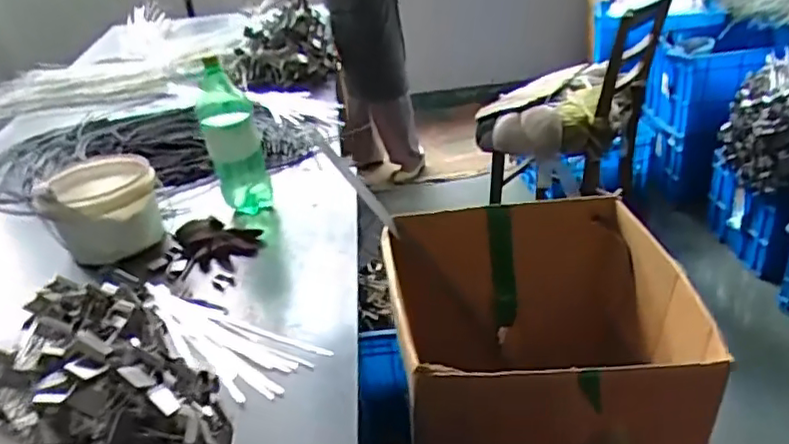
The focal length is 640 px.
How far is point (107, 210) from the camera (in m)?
1.19
